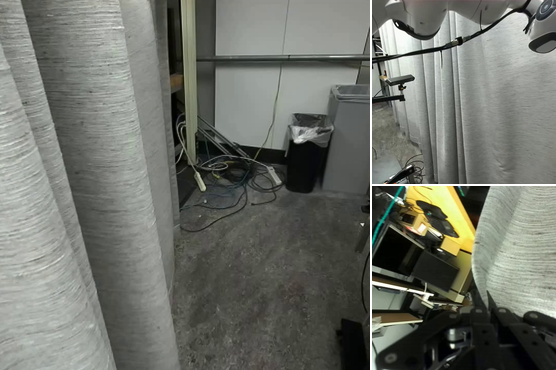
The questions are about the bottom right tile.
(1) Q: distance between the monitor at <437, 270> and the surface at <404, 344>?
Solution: 2.3 metres
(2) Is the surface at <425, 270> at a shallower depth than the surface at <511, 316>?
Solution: no
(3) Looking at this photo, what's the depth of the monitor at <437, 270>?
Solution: 2.4 metres
